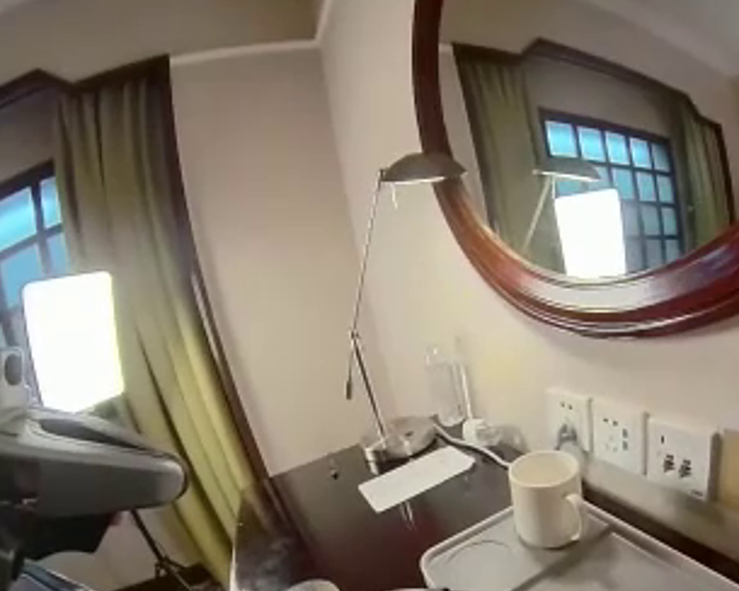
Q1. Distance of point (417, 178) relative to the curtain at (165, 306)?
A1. I'd say 121 cm.

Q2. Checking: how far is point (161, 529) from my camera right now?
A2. Looks like 135 cm.

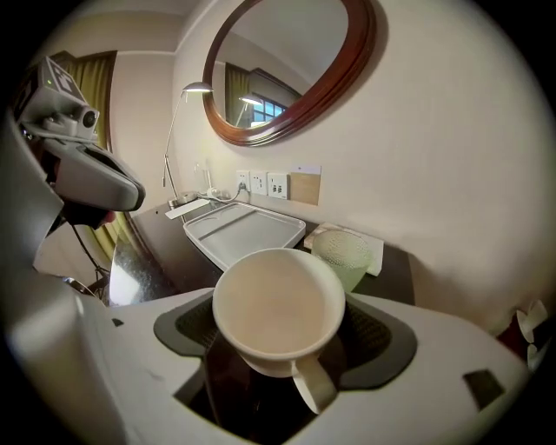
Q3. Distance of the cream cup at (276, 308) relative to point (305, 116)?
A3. I'd say 40 cm.

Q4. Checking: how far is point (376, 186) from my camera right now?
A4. Looks like 27 cm.

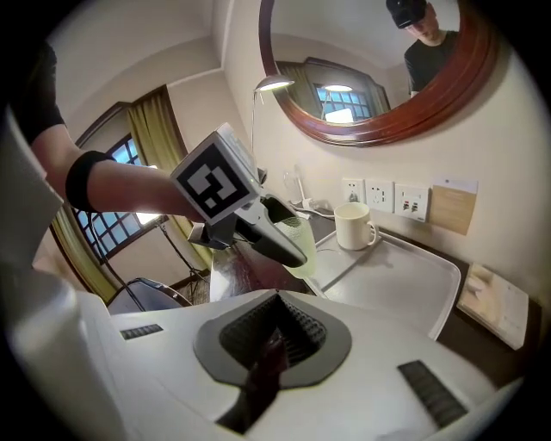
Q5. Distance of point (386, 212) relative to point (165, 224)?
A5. I'd say 180 cm.

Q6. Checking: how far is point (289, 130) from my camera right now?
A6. Looks like 56 cm.

